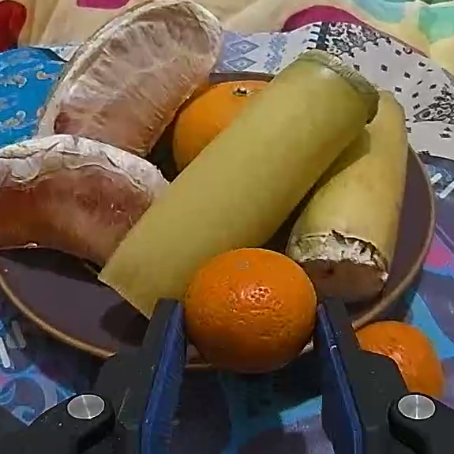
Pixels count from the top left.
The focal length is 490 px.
Question: Can I get the width of the small orange located at (248, 302)?
Answer: 1.2 inches.

